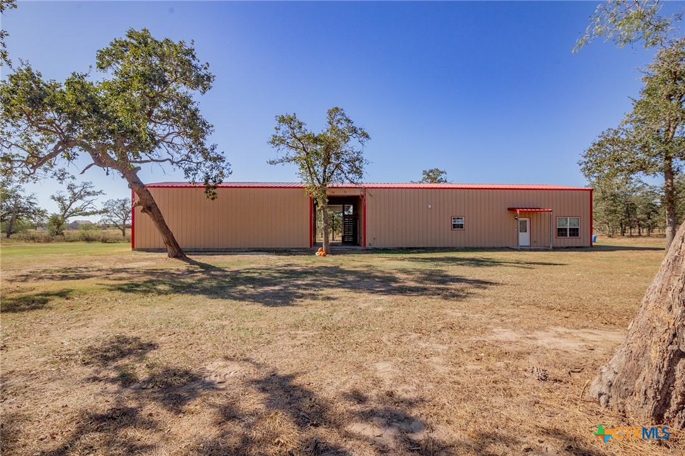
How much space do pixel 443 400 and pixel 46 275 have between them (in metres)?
12.2

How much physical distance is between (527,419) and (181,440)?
2602 millimetres

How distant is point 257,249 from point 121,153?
9266mm

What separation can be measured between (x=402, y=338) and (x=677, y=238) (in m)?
2.92

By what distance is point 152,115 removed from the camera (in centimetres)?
1250

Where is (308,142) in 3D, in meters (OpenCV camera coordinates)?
(-1.70, -4.21, 14.75)

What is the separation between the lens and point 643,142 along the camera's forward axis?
1318cm

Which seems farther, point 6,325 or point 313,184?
point 313,184

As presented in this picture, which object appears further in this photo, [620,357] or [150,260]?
[150,260]

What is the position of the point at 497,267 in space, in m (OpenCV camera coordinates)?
(5.77, 1.45, 11.07)

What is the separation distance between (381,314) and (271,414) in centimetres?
312

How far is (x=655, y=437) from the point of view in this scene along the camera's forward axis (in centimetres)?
212

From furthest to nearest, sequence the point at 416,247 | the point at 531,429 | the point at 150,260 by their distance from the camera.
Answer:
the point at 416,247
the point at 150,260
the point at 531,429

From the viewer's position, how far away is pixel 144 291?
7.24 m

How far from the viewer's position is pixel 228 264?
12.1 m

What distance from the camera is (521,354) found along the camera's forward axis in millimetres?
3566

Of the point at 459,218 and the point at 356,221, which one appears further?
the point at 356,221

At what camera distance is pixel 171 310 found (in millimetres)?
5582

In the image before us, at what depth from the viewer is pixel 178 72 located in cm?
1252

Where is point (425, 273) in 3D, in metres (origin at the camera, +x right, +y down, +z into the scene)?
(2.72, 1.49, 9.79)

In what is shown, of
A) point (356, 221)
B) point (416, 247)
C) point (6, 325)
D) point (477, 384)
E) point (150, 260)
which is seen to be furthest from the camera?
point (356, 221)

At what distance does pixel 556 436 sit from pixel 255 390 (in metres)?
2.45

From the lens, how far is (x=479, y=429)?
2.21 meters
